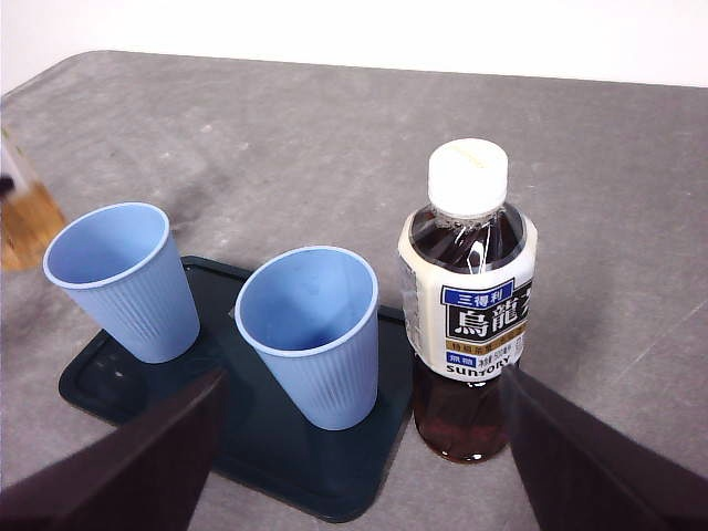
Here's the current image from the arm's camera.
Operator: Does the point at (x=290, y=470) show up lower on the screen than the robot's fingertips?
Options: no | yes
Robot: yes
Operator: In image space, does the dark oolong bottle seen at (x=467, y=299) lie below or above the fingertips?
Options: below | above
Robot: above
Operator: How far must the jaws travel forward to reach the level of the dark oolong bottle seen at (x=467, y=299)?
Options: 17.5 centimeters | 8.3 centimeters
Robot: 8.3 centimeters
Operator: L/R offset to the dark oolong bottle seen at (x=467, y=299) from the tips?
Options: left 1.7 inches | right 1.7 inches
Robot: right 1.7 inches
